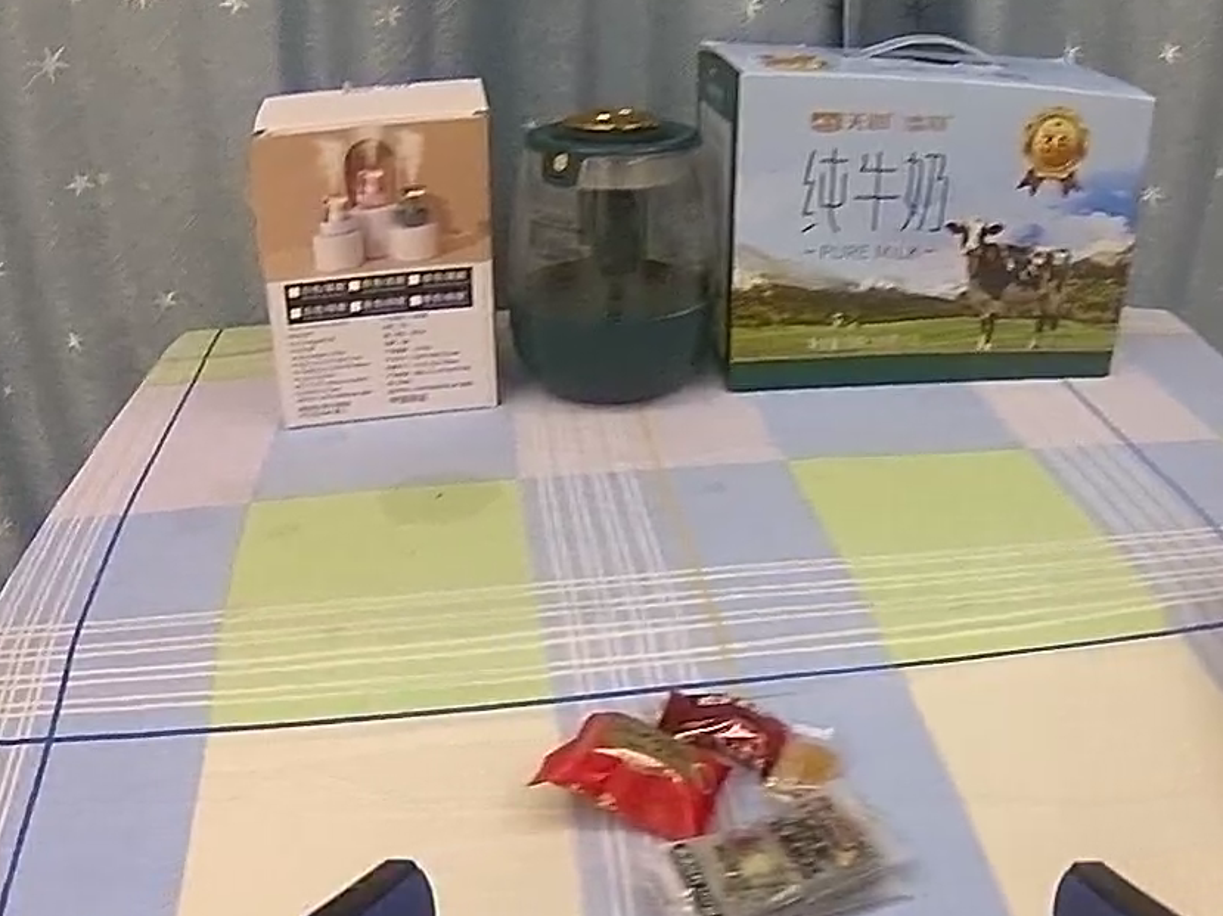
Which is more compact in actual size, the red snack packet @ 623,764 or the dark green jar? the red snack packet
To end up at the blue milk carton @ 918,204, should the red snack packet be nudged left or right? right
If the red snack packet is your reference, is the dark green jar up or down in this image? up
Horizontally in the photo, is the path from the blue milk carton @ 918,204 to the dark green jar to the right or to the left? left
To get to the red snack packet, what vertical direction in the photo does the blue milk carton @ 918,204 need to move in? down
